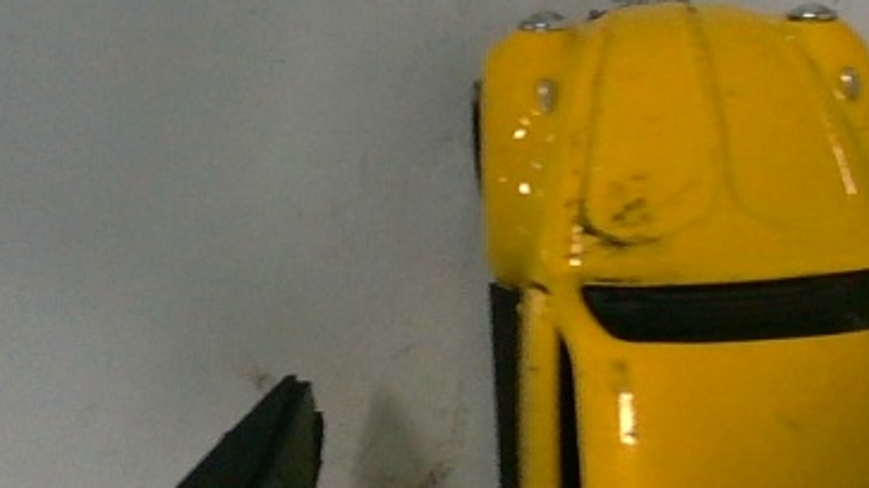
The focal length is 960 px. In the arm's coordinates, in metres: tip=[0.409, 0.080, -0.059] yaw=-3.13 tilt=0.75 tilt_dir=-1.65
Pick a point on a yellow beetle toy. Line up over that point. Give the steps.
Yellow beetle toy: pixel (733, 381)
Spot straight below the gripper: (568, 387)
Offset right in the image: about 0.012 m
Offset up in the image: about 0.001 m
Image right, in the arm's axes = (cos(yaw), sin(yaw)) = (cos(-3.13), sin(-3.13)) = (-1.000, -0.012)
Image up, in the arm's axes = (-sin(yaw), cos(yaw)) = (0.012, -1.000)
Move = offset right * image right + offset up * image up = 0.012 * (-1.000, -0.012) + 0.001 * (0.012, -1.000) = (-0.012, -0.001) m
New position = tip + move = (0.409, 0.080) + (-0.012, -0.001) = (0.397, 0.079) m
Length of the move = sqrt((-0.012)^2 + (-0.001)^2) = 0.012 m
Lined up before moving (within 0.02 m)? 0.012 < 0.02, so yes
